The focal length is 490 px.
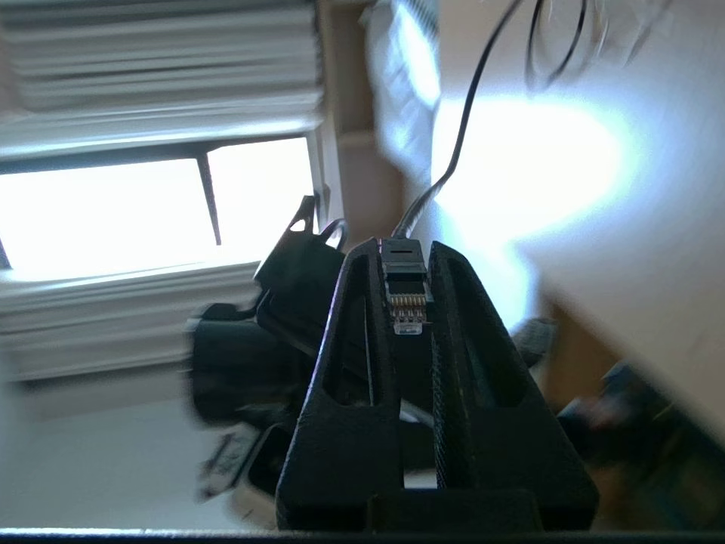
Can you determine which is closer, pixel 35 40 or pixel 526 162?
pixel 526 162

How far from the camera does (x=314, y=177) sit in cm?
274.2

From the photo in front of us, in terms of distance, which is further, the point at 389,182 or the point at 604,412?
the point at 389,182

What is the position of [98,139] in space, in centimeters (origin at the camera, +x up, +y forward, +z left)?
(63.3, 231.3, 125.9)

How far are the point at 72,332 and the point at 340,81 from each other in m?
1.984

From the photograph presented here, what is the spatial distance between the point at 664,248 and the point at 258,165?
7.944ft

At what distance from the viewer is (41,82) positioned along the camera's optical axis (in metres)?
2.132

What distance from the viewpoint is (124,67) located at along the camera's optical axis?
218.2cm

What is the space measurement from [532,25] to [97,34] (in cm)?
213.3

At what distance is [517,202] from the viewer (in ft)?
2.659

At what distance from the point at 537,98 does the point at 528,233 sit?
0.686 feet

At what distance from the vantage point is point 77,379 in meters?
2.815

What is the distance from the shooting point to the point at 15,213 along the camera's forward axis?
2525 millimetres

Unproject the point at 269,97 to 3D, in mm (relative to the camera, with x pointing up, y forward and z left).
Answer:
(846, 2362, 448)

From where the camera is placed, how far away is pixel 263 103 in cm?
237.0

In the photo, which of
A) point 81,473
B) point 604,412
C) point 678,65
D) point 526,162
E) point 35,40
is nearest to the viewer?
point 678,65

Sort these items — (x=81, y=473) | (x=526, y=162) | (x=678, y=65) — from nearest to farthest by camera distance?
(x=678, y=65)
(x=526, y=162)
(x=81, y=473)

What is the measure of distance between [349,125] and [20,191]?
1.723 metres

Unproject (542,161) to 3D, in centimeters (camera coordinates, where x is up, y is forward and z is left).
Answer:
(16.2, 71.0, -26.4)

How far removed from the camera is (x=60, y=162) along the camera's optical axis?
2.473 m

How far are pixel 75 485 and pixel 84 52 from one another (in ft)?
6.843

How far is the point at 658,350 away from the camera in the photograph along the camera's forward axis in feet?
1.727
